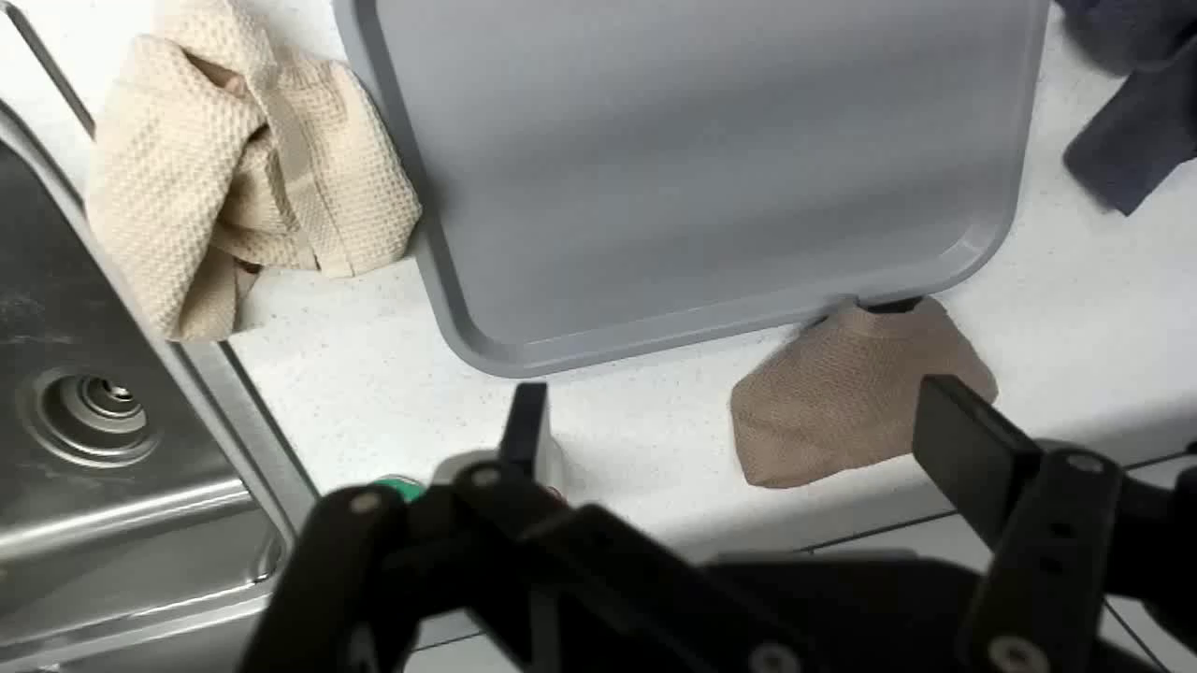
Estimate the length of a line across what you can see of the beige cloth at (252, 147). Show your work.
Physical size ~ 16.3 cm
Endpoints: (91, 222), (366, 95)
Apparent size = sqrt((366 - 91)**2 + (222 - 95)**2) = 303 px
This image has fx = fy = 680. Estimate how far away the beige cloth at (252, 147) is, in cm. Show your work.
Distance from the camera = focal length * physical size / apparent size = 680 * 16.3 / 303 = 36.6 cm
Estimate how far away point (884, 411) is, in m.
0.507
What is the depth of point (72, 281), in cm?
56.4
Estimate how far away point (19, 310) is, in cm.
57.3
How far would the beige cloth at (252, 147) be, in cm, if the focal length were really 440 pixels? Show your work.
Distance from the camera = focal length * physical size / apparent size = 440 * 16.3 / 303 = 23.7 cm
